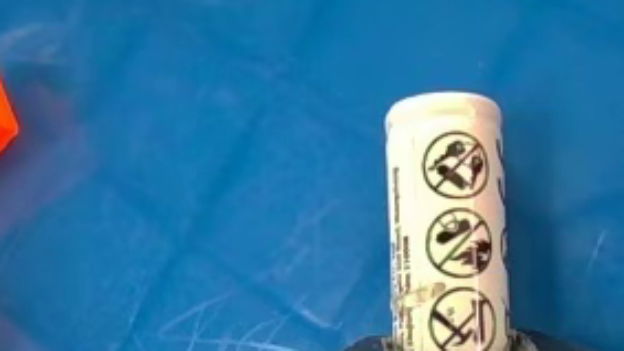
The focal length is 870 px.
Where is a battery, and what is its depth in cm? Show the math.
Pixel: (453, 332)
Opposite edges: (392, 311), (507, 306)
Size in pixels = √((507 − 392)² + (311 − 306)²) = 115 px
Physical size ≈ 1.3 cm
Distance = focal length × physical size / size in pixels = 870 × 1.3 / 115 = 9.8 cm
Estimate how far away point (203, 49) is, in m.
0.135
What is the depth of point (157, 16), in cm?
13.9
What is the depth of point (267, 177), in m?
0.128
